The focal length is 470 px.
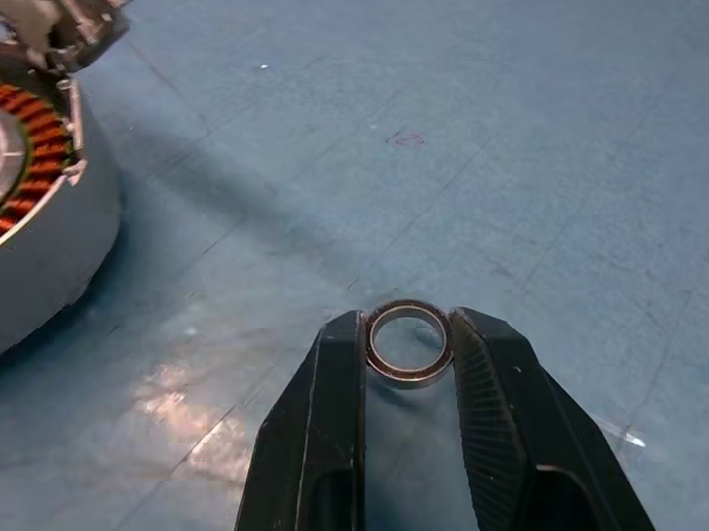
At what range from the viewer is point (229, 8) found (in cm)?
21.1

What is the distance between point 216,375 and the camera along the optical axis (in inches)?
4.40

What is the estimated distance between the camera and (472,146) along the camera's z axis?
0.522ft

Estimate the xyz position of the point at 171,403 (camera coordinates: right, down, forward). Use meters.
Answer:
(-0.042, 0.032, 0.108)

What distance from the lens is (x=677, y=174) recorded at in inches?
5.95

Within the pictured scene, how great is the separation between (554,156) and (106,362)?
0.480 feet

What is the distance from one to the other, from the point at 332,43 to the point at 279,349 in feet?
0.459

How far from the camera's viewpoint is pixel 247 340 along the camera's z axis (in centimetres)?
11.7

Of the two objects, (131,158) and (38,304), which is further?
(131,158)

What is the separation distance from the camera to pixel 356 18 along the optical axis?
209 mm

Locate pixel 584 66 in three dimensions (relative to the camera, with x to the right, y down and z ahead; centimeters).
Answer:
(9.2, -7.9, 18.8)

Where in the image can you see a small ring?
(408, 340)

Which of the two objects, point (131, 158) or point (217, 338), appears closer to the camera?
point (217, 338)

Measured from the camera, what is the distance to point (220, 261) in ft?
0.432

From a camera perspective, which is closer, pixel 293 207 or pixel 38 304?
pixel 38 304

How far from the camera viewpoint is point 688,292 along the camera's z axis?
0.124m

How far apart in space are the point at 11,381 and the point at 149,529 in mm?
51

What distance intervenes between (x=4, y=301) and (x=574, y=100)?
0.186 metres
